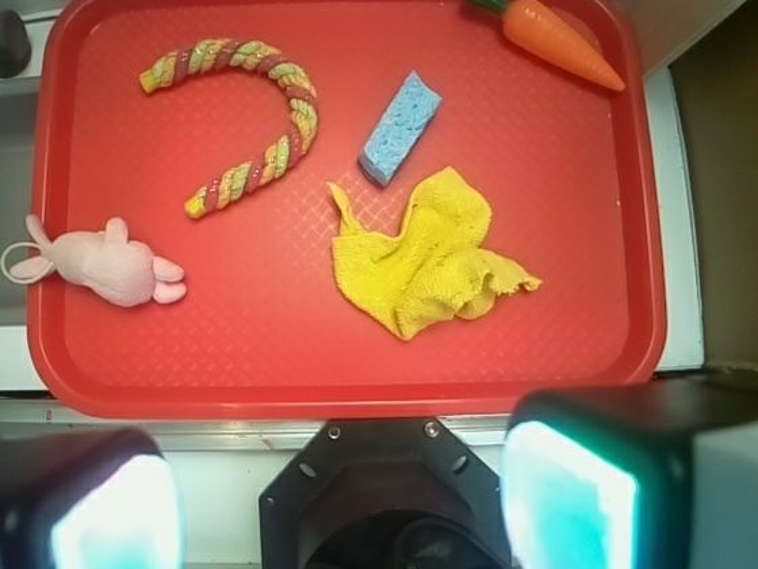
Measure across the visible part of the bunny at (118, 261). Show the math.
Physical size ≈ 9.7 cm
Edges: (31, 242), (183, 276)
Size in pixels = √((183 - 31)² + (276 - 242)²) = 156 px
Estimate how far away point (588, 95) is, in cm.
30.0
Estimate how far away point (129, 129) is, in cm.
29.2
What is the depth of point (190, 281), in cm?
28.5
